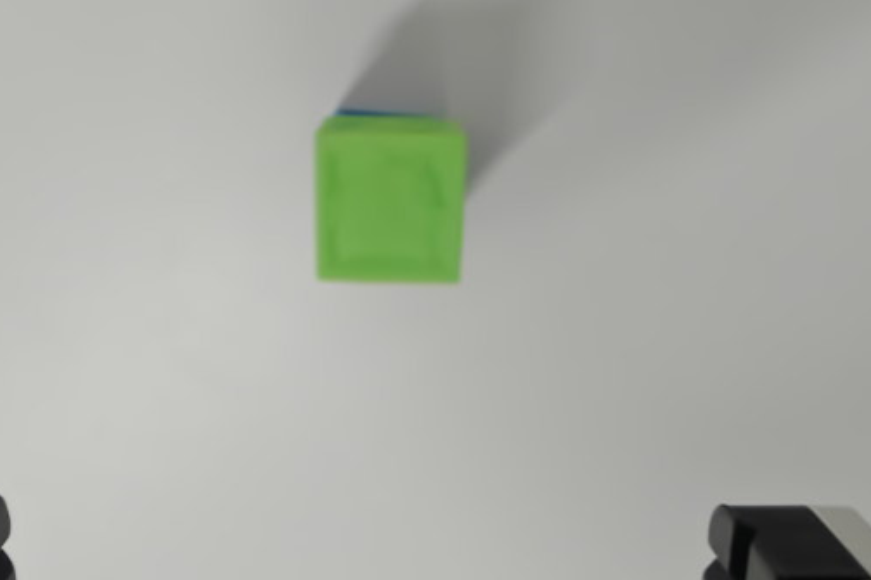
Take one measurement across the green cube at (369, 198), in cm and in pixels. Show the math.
Physical size ≈ 5.2 cm
Edges: (317, 198), (463, 198)
Size in pixels = 463 - 317 = 146 px
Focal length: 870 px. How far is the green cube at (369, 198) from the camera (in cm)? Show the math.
Distance = focal length * physical size / size in pixels = 870 * 5.2 / 146 = 31.0 cm
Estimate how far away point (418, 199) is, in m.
0.317
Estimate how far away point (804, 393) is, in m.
0.443
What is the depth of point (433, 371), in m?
0.443
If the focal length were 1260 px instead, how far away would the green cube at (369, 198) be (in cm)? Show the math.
Distance = focal length * physical size / size in pixels = 1260 * 5.2 / 146 = 44.9 cm
